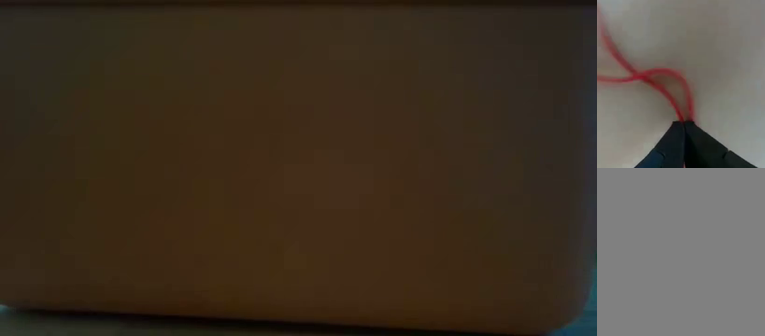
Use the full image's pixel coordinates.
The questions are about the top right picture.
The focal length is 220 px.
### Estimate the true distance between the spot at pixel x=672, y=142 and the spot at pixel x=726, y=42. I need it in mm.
51 millimeters

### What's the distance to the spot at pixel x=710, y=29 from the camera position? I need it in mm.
99 millimeters

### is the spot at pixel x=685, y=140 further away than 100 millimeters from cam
No

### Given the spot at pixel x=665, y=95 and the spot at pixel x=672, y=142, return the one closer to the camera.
The spot at pixel x=672, y=142

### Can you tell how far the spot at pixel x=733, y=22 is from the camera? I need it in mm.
99 millimeters

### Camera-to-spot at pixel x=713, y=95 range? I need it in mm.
109 millimeters

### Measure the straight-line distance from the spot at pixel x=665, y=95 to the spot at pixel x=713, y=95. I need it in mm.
24 millimeters

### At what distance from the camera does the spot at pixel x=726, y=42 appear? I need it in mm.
101 millimeters

